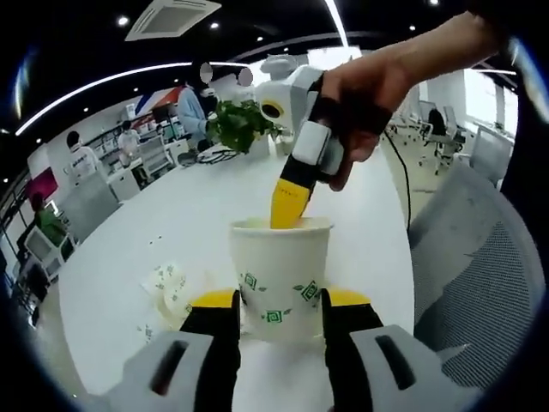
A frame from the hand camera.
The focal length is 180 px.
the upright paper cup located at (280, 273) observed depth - 9.5 cm
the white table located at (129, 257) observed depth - 37.2 cm
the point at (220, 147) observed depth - 122.7 cm
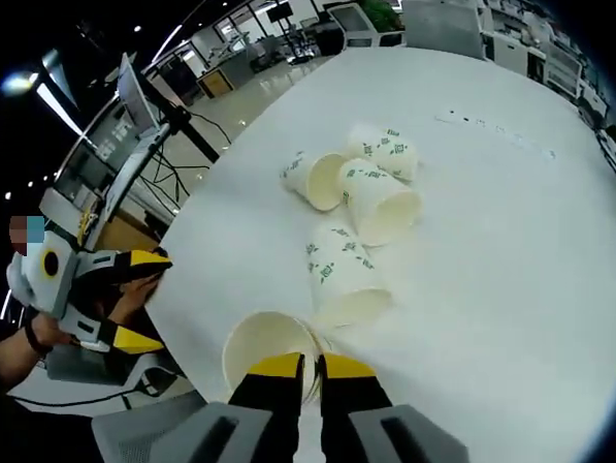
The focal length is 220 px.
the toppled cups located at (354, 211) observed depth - 21.7 cm
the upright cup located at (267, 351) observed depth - 13.8 cm
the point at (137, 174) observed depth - 37.3 cm
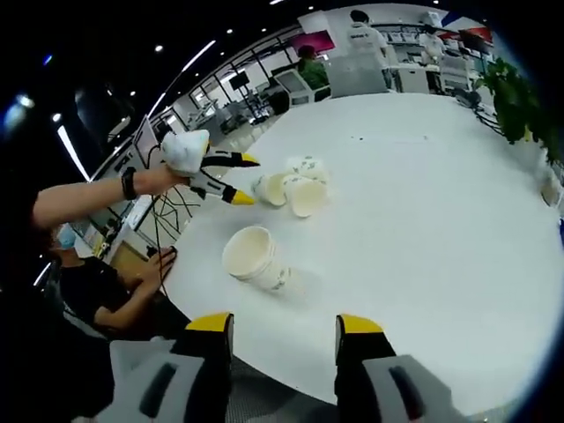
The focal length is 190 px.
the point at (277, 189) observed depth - 40.2 cm
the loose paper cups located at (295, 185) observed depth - 35.0 cm
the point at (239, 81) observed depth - 314.6 cm
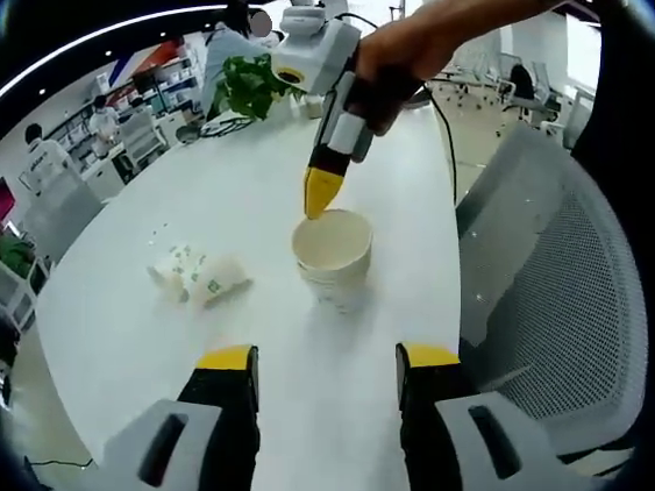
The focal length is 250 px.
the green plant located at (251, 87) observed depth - 63.3 cm
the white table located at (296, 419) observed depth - 20.8 cm
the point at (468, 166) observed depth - 176.9 cm
